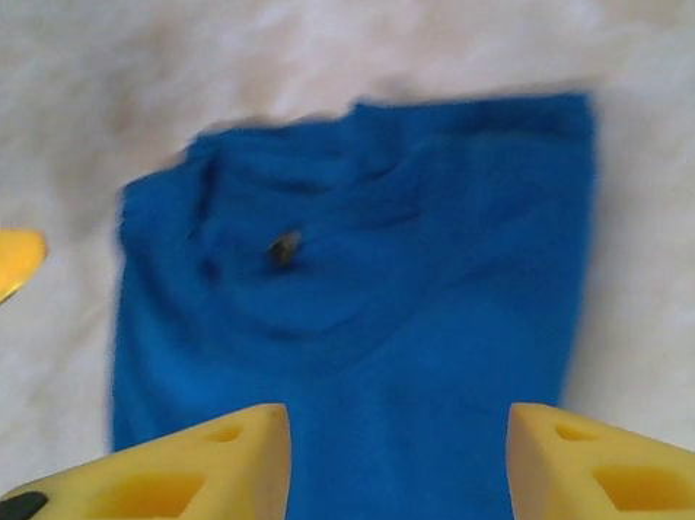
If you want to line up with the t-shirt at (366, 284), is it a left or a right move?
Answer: left
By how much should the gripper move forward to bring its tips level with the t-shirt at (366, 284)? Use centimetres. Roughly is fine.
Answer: 13 cm
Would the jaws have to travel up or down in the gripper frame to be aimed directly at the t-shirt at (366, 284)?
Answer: down
